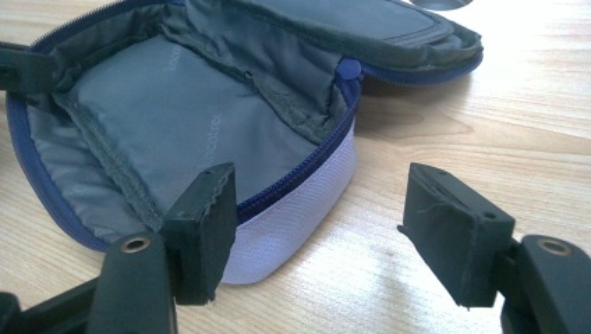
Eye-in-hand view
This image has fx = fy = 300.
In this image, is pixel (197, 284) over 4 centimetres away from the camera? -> yes
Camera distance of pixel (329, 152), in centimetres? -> Roughly 11.8 centimetres.
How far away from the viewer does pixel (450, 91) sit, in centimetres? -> It's roughly 17.8 centimetres from the lens.
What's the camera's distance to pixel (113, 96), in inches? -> It's 8.1 inches away.
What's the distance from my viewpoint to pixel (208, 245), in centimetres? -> Somewhere near 7.1 centimetres.
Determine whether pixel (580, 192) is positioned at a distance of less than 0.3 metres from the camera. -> yes
